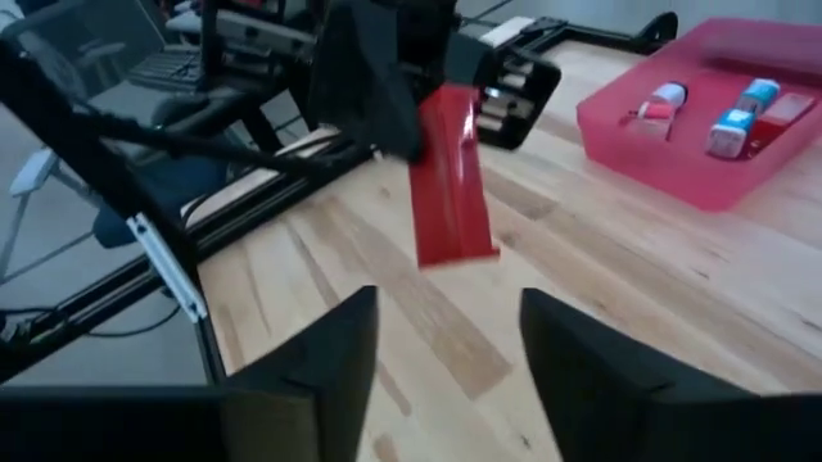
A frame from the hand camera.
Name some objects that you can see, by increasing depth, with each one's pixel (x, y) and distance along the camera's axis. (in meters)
red packet: [450, 212]; 0.143 m
red packet: [789, 108]; 0.410 m
pink plastic bin: [717, 59]; 0.552 m

